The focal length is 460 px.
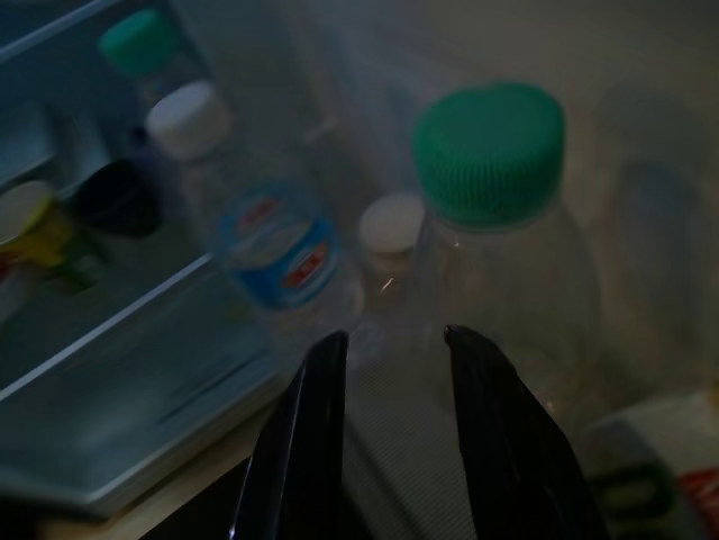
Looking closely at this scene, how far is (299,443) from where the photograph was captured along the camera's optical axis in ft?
0.234

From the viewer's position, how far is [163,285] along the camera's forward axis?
45.9cm

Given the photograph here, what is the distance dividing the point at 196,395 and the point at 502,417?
56.8 cm

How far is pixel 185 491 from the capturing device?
24.09 inches

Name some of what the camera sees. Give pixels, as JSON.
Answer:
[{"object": "green-capped bottle", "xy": [501, 225]}]

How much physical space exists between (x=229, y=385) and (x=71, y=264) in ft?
0.769

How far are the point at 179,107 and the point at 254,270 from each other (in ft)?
0.253

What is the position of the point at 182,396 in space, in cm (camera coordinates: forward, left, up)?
(56.7, 22.2, -17.0)

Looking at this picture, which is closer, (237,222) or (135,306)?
(237,222)

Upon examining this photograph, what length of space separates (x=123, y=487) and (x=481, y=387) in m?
0.655

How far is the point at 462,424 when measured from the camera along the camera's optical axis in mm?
92

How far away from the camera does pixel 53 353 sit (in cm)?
47.8

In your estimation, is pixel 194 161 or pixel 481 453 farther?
pixel 194 161

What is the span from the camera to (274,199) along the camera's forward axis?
0.661 ft

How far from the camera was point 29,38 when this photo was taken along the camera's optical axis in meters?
0.374

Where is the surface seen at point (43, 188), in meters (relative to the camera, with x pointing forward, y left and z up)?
(0.468, 0.328, 0.075)

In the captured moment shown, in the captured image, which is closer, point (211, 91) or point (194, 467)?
point (211, 91)

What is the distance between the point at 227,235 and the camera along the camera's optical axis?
0.201 metres
